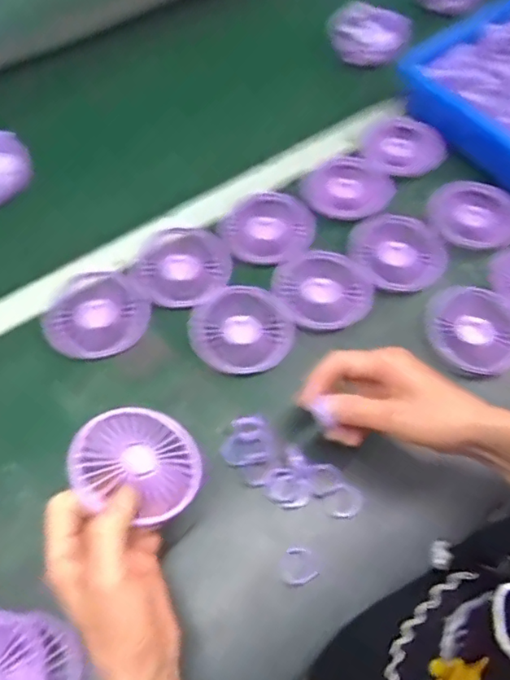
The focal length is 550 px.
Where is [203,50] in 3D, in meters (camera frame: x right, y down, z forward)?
(-0.098, -0.553, 1.058)

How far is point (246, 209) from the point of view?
0.59 meters

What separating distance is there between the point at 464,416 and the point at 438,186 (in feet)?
1.04

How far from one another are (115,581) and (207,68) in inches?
39.68

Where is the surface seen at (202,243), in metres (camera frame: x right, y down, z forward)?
(-0.053, -0.098, 0.564)

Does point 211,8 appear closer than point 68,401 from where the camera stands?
No

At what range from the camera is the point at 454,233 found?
1.913ft

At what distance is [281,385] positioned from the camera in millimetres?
516

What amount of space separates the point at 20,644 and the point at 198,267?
0.35 m

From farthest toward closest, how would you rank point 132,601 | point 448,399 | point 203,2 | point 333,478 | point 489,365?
point 203,2
point 489,365
point 333,478
point 448,399
point 132,601

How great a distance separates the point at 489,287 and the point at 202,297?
0.29 m

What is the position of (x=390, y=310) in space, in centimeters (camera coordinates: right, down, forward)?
(13.3, -2.9, 54.4)

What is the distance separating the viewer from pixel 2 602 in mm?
417

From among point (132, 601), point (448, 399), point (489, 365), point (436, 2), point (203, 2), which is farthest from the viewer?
point (203, 2)

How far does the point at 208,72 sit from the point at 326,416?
35.10 inches

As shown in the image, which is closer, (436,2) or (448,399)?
(448,399)

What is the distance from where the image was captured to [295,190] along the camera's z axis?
23.27 inches

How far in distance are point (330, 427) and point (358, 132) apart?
1.303 ft

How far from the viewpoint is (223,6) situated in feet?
3.31

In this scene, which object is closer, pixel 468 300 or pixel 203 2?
pixel 468 300

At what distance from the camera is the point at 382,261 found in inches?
22.33

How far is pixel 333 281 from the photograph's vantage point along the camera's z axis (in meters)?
0.56

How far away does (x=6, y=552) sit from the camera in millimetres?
437
